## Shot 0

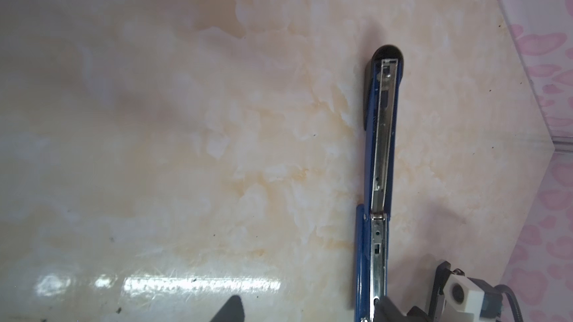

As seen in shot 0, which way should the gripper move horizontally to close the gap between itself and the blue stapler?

Right

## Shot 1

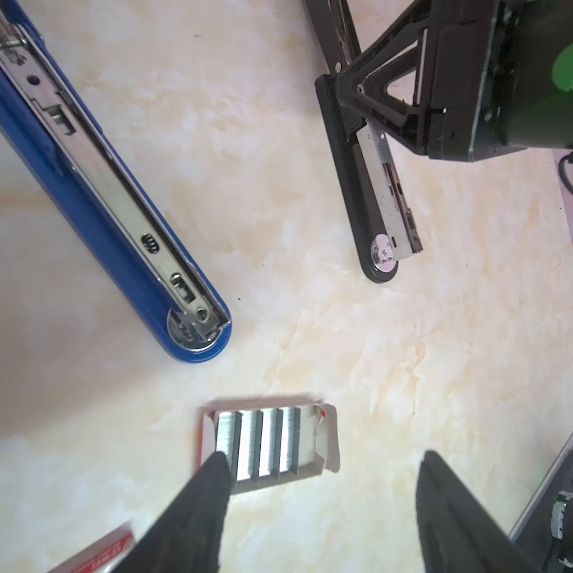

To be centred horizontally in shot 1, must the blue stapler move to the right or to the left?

Right

